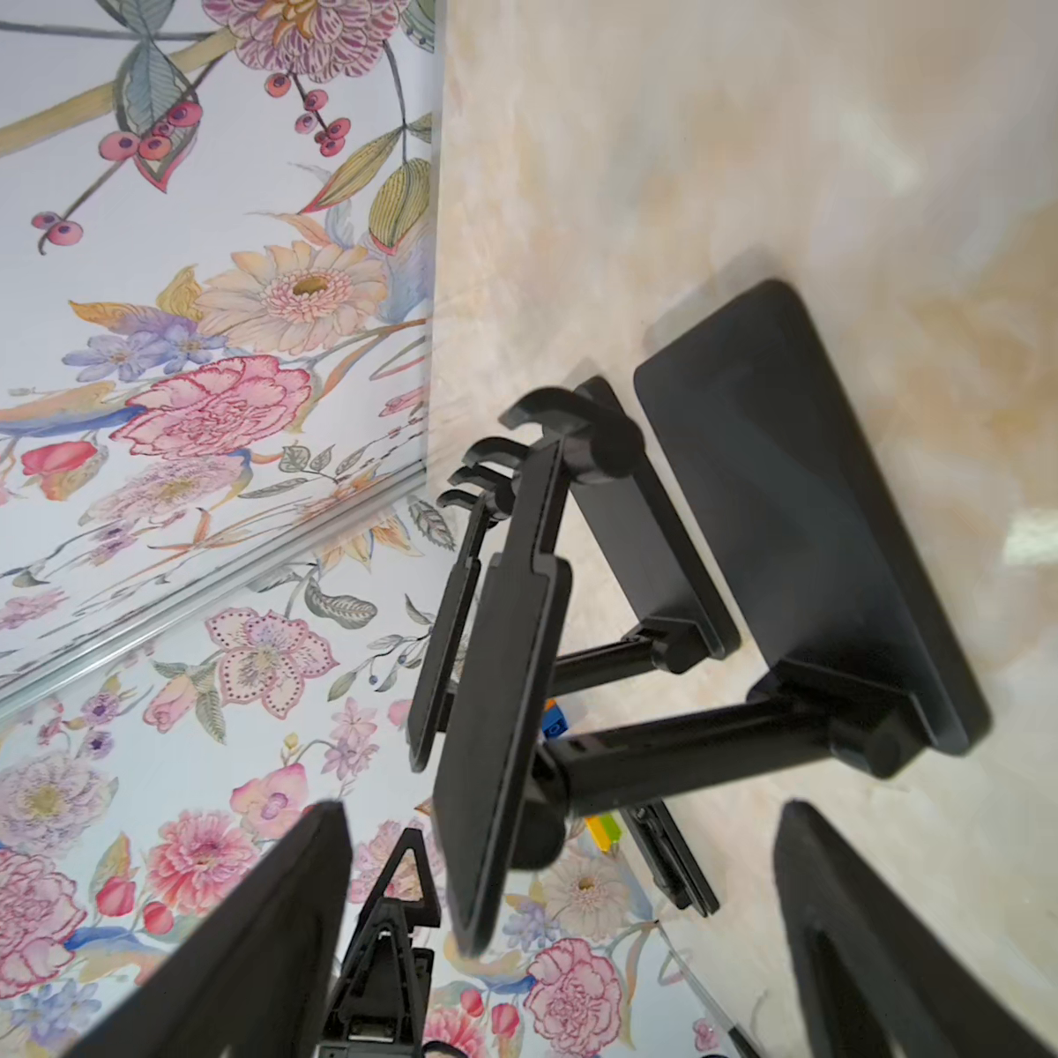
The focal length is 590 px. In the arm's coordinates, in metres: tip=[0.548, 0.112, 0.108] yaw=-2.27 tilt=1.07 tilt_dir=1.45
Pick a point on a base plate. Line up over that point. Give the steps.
Base plate: pixel (740, 391)
Going straight down, the gripper lands at: (942, 553)
Error right in the image: about -0.054 m
Error up in the image: about 0.005 m
Image right, in the arm's axes = (cos(yaw), sin(yaw)) = (cos(-2.27), sin(-2.27)) = (-0.644, -0.765)
Image up, in the arm's axes = (-sin(yaw), cos(yaw)) = (0.765, -0.644)
Move = error right * image right + error up * image up = -0.054 * (-0.644, -0.765) + 0.005 * (0.765, -0.644) = (0.039, 0.038) m
Target = tip + move = (0.548, 0.112) + (0.039, 0.038) = (0.587, 0.150) m
Length of the move = sqrt(0.039^2 + 0.038^2) = 0.054 m
Lined up to begin with (within 0.02 m)? 0.054 >= 0.02, so no
